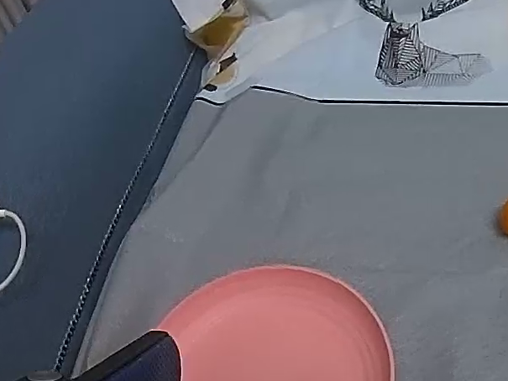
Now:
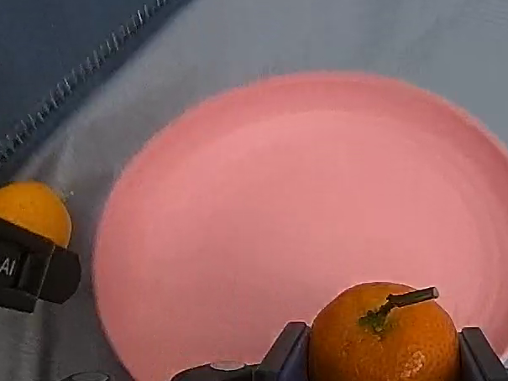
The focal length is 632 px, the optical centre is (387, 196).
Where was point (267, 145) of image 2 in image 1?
[212, 331]
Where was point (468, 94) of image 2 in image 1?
[327, 247]
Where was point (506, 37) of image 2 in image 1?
[343, 191]
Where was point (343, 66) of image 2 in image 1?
[241, 255]
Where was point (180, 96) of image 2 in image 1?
[145, 314]
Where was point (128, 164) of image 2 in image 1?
hidden
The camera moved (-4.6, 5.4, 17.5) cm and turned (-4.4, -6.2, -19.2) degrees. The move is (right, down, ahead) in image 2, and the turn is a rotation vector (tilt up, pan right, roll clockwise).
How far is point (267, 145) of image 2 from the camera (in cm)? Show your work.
In image 1: (212, 331)
Lens distortion: too large to triangulate
Depth by eye ≈ 32.1 cm
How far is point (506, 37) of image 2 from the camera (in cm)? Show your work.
In image 1: (343, 191)
Lens distortion: too large to triangulate
Depth by eye ≈ 39.7 cm
